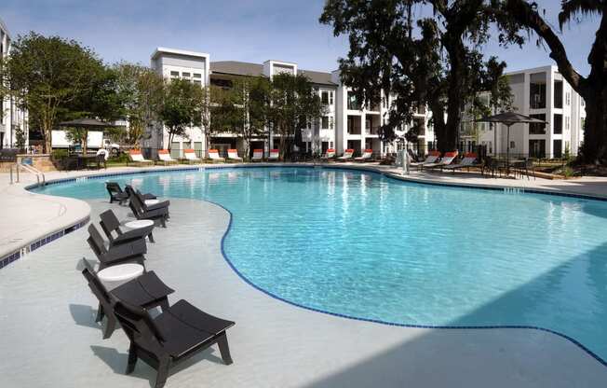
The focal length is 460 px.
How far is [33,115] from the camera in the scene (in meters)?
28.0

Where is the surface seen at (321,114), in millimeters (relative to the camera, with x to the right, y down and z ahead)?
(1648, -7227, 41469)

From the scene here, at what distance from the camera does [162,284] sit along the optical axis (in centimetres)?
477

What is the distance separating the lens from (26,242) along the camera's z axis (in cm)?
736

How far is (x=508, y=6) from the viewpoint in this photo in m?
22.6

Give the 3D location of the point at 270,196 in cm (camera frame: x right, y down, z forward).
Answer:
(-119, 8, 1644)

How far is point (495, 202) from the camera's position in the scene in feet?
47.0

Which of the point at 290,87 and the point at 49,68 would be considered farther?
the point at 290,87

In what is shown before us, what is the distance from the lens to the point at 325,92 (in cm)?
5359

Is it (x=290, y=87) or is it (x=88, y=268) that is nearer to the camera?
(x=88, y=268)

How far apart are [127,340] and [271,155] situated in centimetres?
3393

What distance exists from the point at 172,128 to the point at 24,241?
33.3m

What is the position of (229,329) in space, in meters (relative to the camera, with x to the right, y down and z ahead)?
(-0.72, 1.33, 4.47)

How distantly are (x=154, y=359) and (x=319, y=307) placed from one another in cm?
250

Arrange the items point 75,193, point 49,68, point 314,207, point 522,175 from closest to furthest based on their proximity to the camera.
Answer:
point 314,207 → point 75,193 → point 522,175 → point 49,68

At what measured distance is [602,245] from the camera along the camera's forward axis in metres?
8.56

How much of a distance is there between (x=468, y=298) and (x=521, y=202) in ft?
32.5

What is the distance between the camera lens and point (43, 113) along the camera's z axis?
2683 centimetres

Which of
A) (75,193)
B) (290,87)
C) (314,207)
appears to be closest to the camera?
(314,207)

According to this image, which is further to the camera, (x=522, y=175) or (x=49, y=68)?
(x=49, y=68)

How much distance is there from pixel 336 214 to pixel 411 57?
18403 millimetres

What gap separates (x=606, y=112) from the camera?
2119 centimetres

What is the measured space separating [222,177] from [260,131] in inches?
672
